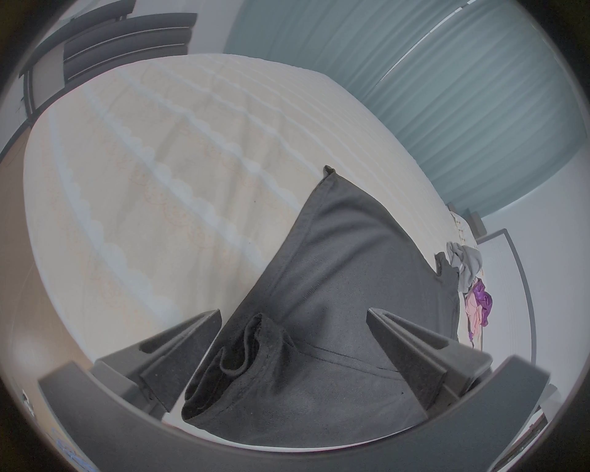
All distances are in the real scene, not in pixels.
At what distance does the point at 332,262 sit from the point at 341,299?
0.040 metres

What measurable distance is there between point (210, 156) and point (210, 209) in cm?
6.5

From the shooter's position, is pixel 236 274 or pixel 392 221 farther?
pixel 392 221

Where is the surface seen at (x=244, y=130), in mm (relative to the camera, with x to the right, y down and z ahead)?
(-66, -140, 182)

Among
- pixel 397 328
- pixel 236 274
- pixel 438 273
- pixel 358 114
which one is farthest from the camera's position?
pixel 358 114

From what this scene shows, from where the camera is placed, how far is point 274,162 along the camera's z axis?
186 mm

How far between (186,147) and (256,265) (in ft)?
0.468

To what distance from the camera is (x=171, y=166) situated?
0.120m

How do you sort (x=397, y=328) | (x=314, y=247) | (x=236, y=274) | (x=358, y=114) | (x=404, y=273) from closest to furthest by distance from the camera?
(x=397, y=328) → (x=236, y=274) → (x=314, y=247) → (x=404, y=273) → (x=358, y=114)

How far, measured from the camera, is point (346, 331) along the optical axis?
0.469ft

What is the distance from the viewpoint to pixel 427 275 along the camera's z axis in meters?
0.277

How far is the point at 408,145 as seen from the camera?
1.112 m

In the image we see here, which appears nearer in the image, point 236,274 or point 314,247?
point 236,274

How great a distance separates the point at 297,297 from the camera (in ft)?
0.437

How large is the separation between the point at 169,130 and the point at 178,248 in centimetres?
13.9

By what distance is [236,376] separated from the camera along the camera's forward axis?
0.276ft

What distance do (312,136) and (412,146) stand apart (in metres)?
1.457

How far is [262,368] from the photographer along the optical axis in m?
0.094

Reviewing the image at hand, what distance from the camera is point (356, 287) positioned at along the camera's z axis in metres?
0.171

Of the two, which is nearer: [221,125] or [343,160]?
[221,125]

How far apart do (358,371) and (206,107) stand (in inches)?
14.69

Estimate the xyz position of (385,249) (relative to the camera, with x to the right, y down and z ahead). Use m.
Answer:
(0.141, 0.020, 0.228)

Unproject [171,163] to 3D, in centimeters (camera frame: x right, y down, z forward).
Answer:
(-11.8, -6.9, 12.1)
